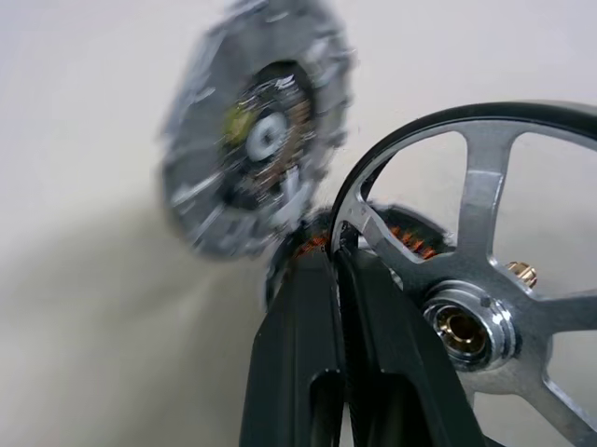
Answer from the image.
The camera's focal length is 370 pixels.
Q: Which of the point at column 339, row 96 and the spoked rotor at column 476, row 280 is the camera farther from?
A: The point at column 339, row 96.
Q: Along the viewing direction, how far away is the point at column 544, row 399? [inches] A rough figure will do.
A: 3 in.
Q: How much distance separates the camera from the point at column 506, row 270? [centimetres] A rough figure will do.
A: 7 cm.
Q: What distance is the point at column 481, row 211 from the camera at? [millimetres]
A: 73 mm.
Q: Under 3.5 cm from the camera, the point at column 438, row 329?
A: No.
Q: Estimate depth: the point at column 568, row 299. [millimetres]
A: 65 mm.
